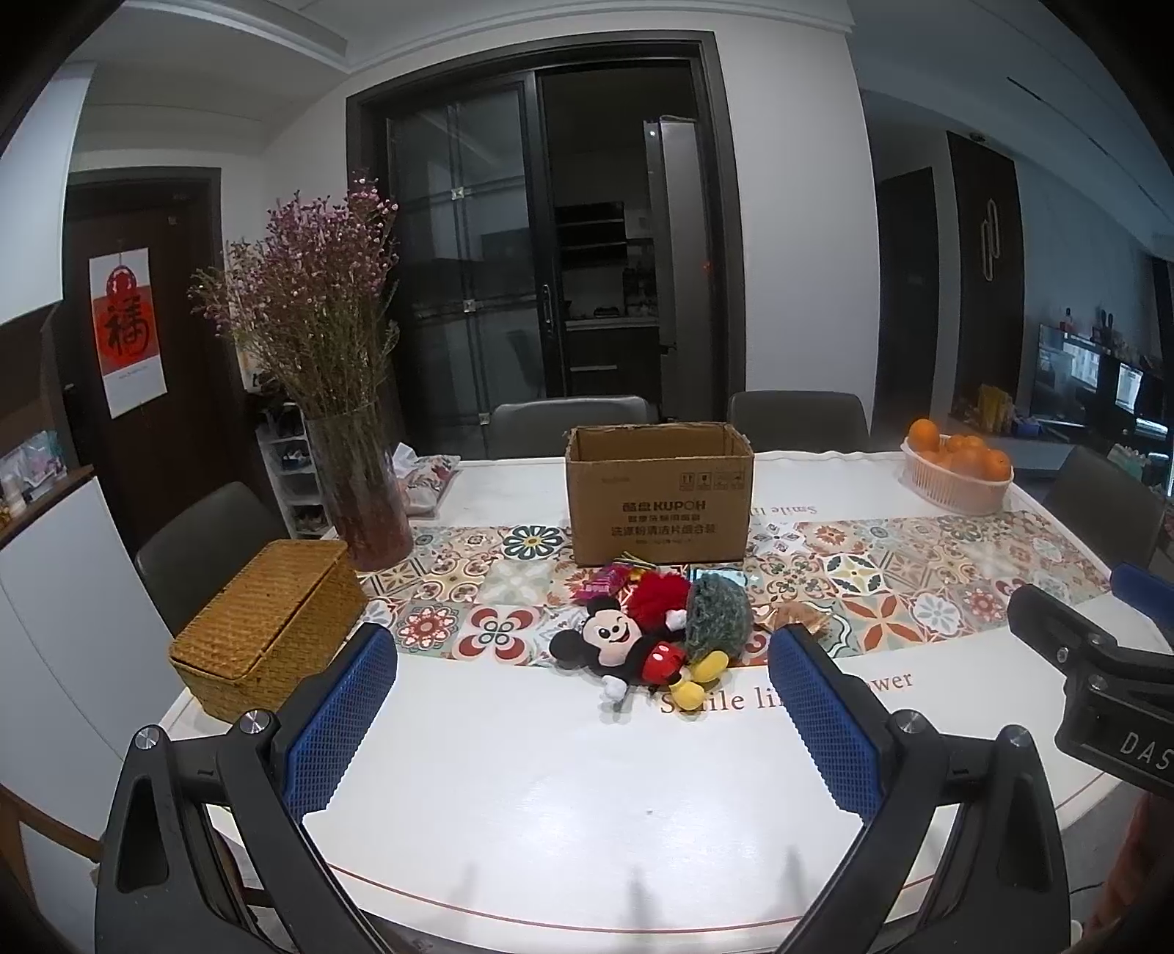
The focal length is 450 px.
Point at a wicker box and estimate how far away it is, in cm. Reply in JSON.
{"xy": [283, 617], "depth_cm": 39.0}
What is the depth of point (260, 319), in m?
0.436
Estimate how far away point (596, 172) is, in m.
2.950
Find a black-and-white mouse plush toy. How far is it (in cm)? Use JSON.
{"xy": [613, 647], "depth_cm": 41.2}
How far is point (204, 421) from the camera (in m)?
1.382
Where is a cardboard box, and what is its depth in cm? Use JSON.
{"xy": [654, 492], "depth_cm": 54.1}
